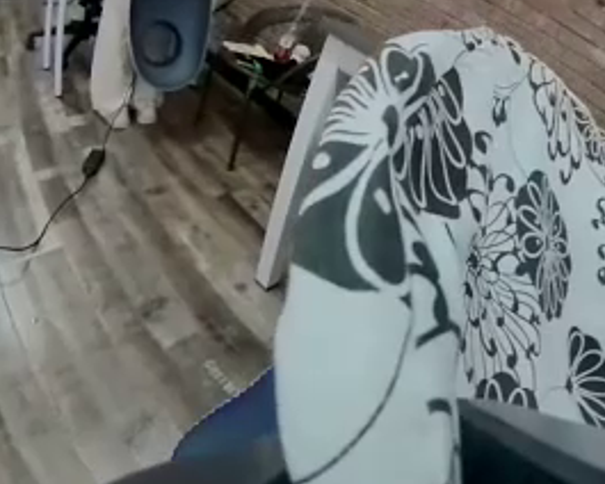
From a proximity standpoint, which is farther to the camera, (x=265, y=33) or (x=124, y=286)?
(x=265, y=33)

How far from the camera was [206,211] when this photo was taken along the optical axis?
1272 mm

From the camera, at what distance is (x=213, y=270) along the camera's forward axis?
3.604 feet

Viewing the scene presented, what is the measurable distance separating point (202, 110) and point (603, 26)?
1752 mm

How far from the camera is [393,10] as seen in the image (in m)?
1.258

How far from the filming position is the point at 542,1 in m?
0.834

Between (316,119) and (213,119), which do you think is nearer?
(316,119)

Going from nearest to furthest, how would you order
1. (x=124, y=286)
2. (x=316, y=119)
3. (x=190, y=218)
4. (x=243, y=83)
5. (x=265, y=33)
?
(x=316, y=119) < (x=124, y=286) < (x=190, y=218) < (x=265, y=33) < (x=243, y=83)

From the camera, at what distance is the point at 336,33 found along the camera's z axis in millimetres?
649

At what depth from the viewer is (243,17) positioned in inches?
75.62

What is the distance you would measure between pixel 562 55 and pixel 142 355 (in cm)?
155.1

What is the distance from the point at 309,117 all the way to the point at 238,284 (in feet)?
1.843

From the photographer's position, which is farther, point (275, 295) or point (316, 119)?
point (275, 295)

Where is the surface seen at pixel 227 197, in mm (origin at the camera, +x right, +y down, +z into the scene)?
(-284, -163, 1350)

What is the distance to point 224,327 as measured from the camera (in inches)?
38.12

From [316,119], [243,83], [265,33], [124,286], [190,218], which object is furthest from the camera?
[243,83]

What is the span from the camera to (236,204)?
4.384 feet

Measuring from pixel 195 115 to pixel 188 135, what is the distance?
0.202m

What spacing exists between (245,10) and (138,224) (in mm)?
1493

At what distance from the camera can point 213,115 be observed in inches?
69.00

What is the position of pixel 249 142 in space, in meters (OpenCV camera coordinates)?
(-0.259, -0.460, 1.658)

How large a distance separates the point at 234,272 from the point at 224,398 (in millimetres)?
391

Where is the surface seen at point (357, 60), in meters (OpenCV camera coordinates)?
(0.090, -0.361, 0.637)
